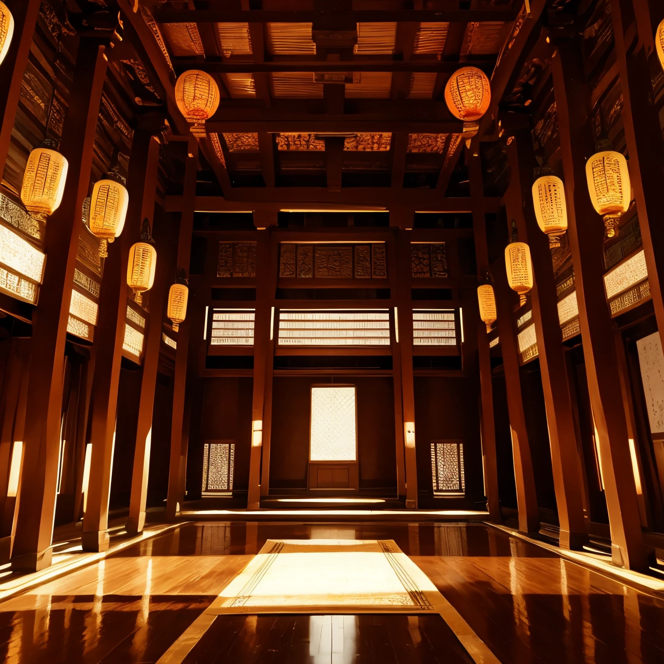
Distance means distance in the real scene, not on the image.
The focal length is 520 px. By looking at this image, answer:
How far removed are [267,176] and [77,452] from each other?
13.7ft

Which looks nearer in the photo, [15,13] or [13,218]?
[15,13]

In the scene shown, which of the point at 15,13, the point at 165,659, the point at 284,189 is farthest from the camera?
the point at 284,189

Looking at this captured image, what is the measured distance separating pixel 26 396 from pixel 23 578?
1.38 metres

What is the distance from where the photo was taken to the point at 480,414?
26.2 feet

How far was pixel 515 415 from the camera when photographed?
5439mm

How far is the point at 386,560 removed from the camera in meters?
4.07

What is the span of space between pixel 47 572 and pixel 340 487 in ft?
16.5

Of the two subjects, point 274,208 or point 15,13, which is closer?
point 15,13

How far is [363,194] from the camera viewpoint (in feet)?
23.9

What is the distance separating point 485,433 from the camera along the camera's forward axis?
6.50m

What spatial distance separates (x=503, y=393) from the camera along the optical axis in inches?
314

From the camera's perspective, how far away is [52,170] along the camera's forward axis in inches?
139

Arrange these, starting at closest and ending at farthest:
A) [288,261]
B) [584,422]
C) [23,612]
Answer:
[23,612]
[584,422]
[288,261]

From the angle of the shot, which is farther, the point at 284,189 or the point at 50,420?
the point at 284,189

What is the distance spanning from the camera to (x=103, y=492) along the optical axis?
4634 millimetres

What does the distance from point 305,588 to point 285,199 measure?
5362mm

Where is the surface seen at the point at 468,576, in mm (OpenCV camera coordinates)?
(893, 1598, 3474)

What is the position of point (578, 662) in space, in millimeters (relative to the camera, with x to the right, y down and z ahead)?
(916, 1222, 1977)

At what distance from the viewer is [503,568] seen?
372cm

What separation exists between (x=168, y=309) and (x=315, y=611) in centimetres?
418

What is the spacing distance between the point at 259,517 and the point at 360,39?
5603mm

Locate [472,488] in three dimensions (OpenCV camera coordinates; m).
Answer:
(2.14, 2.37, 8.05)
